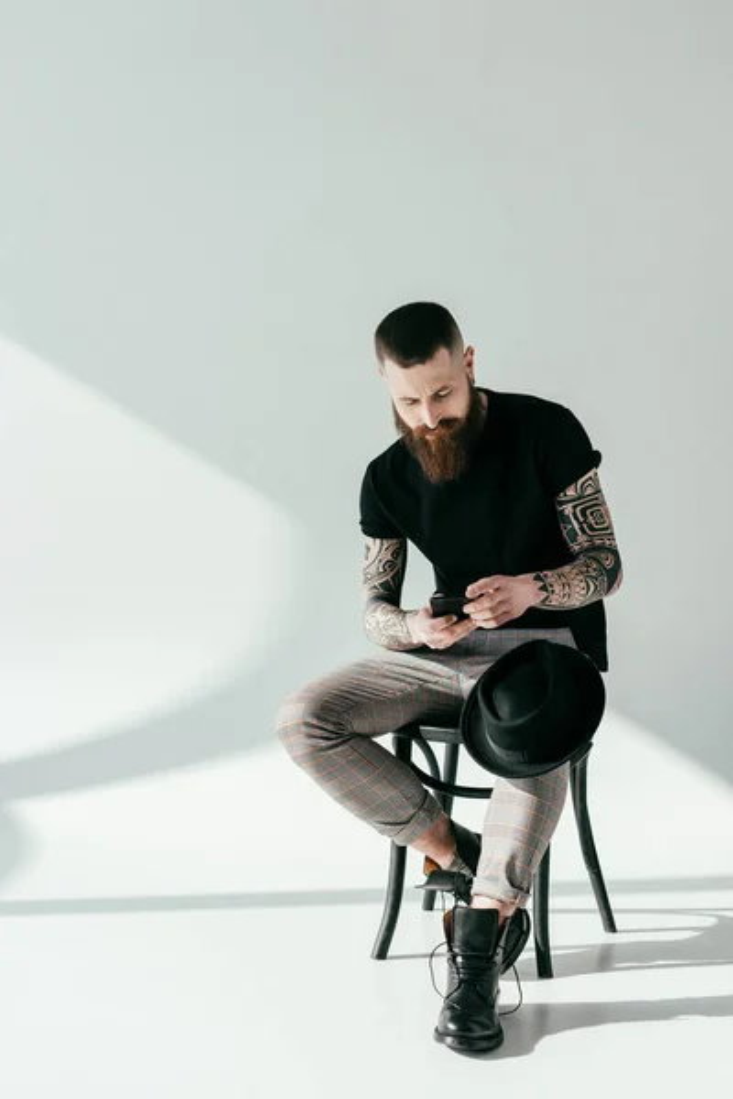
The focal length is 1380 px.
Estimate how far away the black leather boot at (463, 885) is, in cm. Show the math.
Endpoints: (426, 856), (518, 957)
Physical size ~ 26.1 cm
Size in pixels = sqrt((518 - 426)**2 + (957 - 856)**2) = 137 px
Depth = focal length * physical size / size in pixels = 1380 * 26.1 / 137 = 262.9 cm
